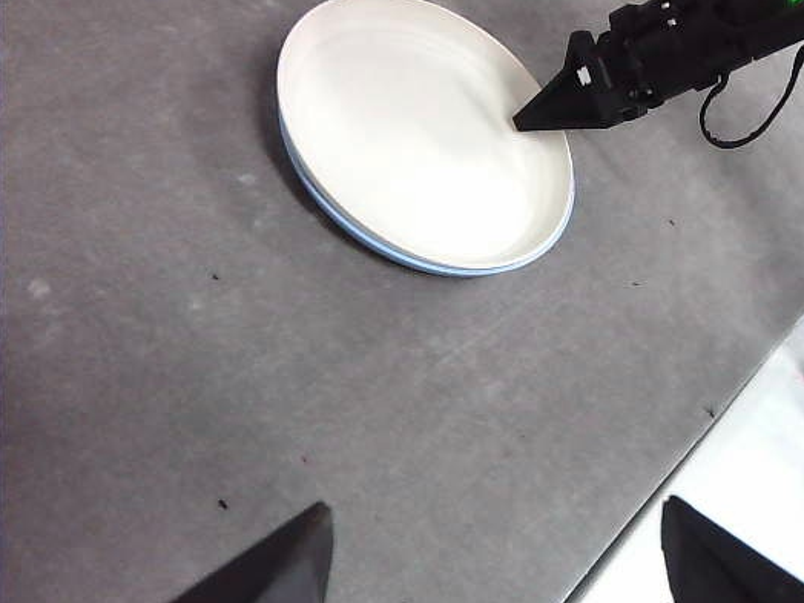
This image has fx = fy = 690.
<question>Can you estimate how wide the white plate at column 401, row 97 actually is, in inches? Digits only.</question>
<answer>8.4</answer>
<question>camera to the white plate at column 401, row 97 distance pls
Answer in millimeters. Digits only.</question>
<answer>490</answer>
